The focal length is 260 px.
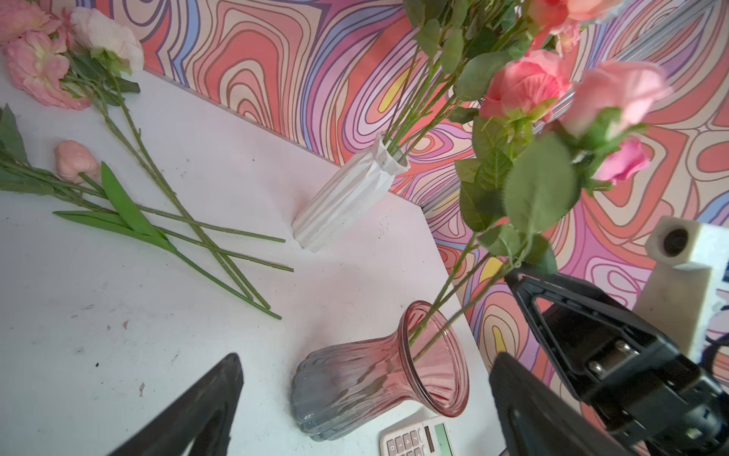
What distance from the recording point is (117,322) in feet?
0.868

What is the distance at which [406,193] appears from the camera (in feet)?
3.184

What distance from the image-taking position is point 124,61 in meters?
0.401

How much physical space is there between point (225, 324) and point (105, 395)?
11.5cm

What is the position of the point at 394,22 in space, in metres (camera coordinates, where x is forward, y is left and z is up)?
(0.530, -0.058, 0.391)

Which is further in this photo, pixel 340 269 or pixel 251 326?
pixel 340 269

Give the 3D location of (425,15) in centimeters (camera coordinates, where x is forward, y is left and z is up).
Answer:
(27.9, -6.4, 21.3)

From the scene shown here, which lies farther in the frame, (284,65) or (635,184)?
(635,184)

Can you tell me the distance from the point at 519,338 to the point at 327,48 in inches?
34.05

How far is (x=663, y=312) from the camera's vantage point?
7.08 inches

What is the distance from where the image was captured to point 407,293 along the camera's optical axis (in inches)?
25.56

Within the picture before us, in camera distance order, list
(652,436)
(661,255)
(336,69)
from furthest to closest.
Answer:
(336,69), (661,255), (652,436)

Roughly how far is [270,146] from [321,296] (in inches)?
13.28

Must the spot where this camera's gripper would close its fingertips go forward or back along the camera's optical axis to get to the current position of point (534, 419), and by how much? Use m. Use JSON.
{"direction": "back", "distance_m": 0.026}

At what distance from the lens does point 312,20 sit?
0.490 meters

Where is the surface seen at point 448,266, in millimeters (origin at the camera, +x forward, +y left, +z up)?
(949, -305, -147)

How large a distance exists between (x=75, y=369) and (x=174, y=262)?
12.4 cm

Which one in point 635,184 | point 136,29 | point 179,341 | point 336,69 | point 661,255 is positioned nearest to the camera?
point 661,255

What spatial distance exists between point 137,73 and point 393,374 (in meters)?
0.588

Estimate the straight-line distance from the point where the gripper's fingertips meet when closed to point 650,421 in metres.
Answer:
0.197

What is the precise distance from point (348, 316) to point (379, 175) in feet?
0.844

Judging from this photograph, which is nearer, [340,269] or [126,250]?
[126,250]

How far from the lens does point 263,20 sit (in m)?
0.470

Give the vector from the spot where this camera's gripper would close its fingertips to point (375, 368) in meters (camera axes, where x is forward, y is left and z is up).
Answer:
(0.178, -0.010, -0.093)

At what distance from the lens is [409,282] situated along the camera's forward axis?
0.680m

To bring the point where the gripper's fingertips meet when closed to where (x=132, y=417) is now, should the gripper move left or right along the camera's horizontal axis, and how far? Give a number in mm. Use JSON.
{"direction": "left", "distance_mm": 220}

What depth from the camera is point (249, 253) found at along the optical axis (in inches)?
15.94
